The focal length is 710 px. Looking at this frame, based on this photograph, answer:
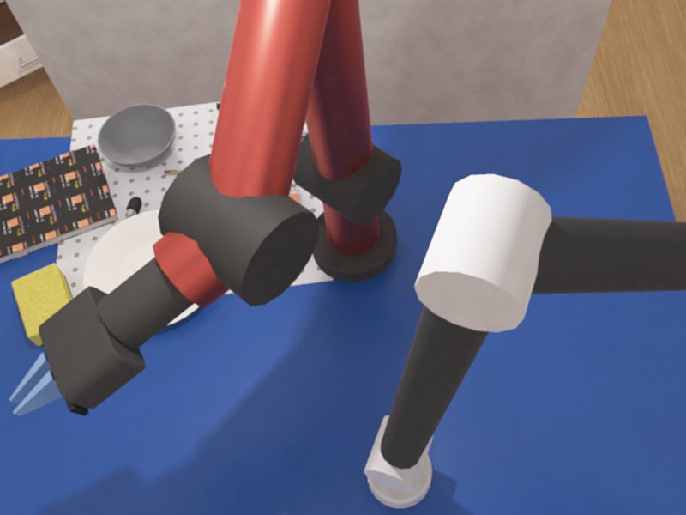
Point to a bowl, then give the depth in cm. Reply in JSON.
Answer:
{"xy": [137, 136], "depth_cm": 124.4}

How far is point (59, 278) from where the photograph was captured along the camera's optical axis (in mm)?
1062

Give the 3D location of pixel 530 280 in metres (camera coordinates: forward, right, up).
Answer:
(0.387, 0.102, -0.012)

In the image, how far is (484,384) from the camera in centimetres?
97.0

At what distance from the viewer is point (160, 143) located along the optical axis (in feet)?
4.039

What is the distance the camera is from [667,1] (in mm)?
2294

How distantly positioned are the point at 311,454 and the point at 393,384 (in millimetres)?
146

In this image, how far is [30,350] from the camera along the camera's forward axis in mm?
1046

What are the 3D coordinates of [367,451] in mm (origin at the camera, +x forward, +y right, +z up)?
(933, 32, -255)

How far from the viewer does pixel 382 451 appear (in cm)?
79.5

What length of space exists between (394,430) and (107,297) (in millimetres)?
299

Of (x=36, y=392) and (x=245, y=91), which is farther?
(x=36, y=392)

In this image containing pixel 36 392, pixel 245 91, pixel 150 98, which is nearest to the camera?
pixel 245 91

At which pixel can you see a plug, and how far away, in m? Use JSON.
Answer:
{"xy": [134, 207], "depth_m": 1.145}

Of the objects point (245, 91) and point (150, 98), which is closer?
point (245, 91)

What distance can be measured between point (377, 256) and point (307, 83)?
1.512 ft

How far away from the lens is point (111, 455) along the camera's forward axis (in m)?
0.955

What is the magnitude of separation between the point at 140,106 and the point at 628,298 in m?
0.851

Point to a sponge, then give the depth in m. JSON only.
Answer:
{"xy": [40, 298], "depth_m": 1.046}

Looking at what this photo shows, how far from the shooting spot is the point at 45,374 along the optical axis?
652 mm
